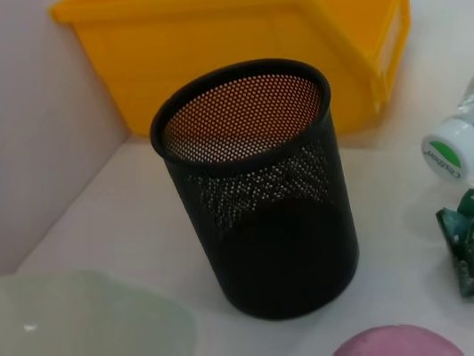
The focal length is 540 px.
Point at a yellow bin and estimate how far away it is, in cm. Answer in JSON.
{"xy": [194, 3], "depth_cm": 32.1}
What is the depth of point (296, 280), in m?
0.254
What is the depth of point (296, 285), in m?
0.255
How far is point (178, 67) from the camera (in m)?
0.361
